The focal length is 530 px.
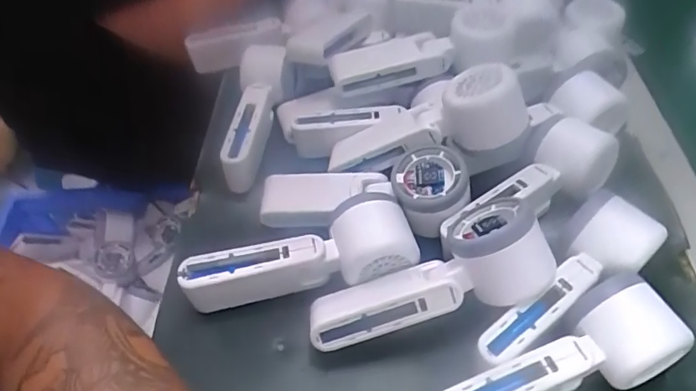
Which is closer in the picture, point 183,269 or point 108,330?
point 108,330

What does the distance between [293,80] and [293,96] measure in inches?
1.15

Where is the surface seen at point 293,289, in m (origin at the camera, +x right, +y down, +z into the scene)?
(-0.040, 0.069, 0.390)

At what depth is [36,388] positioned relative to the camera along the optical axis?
29.4 cm

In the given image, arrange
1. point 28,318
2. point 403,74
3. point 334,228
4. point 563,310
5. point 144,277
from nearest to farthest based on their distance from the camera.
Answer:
point 28,318
point 563,310
point 334,228
point 403,74
point 144,277

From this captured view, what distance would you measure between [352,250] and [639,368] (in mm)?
197

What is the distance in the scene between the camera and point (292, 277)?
1.242ft

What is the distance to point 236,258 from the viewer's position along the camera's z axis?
38.1cm

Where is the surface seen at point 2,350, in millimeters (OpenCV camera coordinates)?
(-191, 85, 292)

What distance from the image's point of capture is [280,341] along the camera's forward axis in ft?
1.24

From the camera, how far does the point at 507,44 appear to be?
50.6cm

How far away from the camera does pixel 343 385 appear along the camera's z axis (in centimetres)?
35.7

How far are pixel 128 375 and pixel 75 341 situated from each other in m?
0.04

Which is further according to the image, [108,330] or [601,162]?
[601,162]

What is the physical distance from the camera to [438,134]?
1.331ft

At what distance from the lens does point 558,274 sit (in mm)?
354

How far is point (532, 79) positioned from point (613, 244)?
21.5cm

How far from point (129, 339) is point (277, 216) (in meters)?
0.15

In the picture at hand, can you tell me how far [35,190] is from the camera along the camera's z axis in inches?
35.77

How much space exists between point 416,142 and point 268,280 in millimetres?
154

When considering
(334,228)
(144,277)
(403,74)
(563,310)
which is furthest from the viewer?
(144,277)

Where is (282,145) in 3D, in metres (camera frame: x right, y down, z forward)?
(-0.063, -0.048, 0.507)
